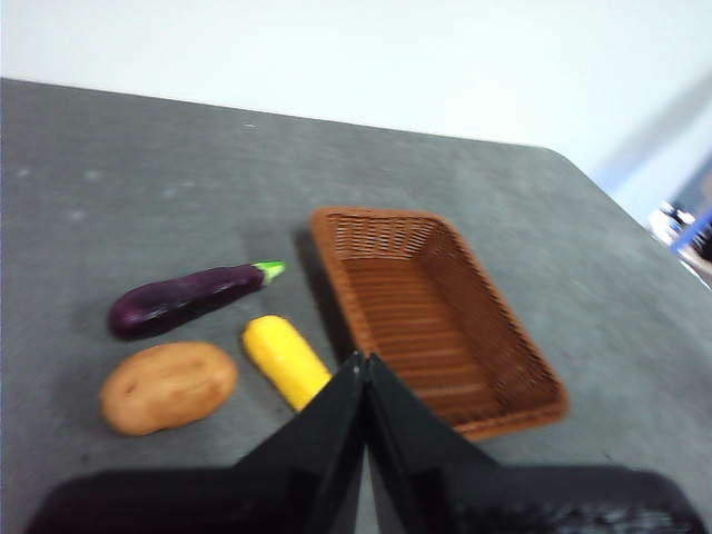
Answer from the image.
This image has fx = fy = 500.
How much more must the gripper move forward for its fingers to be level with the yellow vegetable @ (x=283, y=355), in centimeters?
In the pointing direction, the distance still to close between the jaws and the yellow vegetable @ (x=283, y=355) is 26 cm.
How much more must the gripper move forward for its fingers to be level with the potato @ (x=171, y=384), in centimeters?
In the pointing direction, the distance still to close between the jaws and the potato @ (x=171, y=384) is 19 cm.
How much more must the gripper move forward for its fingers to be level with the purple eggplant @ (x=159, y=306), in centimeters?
In the pointing direction, the distance still to close between the jaws and the purple eggplant @ (x=159, y=306) is 27 cm.
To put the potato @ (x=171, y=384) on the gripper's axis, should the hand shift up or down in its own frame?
In the gripper's own frame, the vertical direction toward the potato @ (x=171, y=384) is down.
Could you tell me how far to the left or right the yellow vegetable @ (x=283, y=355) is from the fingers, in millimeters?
The sideways correction needed to align the end effector with the yellow vegetable @ (x=283, y=355) is 69 mm left.
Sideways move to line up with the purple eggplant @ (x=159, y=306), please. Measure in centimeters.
Compared with the fingertips, the purple eggplant @ (x=159, y=306) sits off to the side by 17 cm left.
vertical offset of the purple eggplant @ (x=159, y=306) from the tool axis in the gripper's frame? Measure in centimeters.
The TCP, moving up or down in the tool frame to center on the purple eggplant @ (x=159, y=306), needs to go 11 cm down.
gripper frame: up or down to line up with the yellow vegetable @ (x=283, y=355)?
For pointing at the yellow vegetable @ (x=283, y=355), the required vertical shift in the tool frame is down.
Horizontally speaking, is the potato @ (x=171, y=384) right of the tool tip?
No
